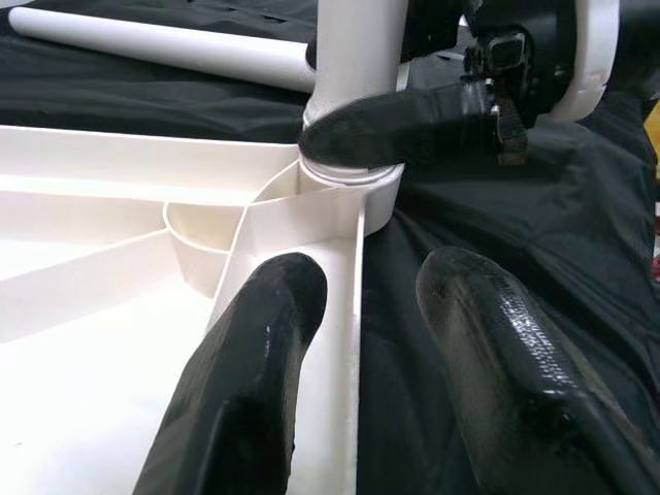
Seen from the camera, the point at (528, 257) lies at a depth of 232 millimeters.
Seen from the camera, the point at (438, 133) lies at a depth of 159 millimeters.
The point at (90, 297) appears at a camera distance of 193 millimeters.
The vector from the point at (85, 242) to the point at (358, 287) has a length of 149 millimeters.
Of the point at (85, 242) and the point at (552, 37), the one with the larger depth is the point at (85, 242).
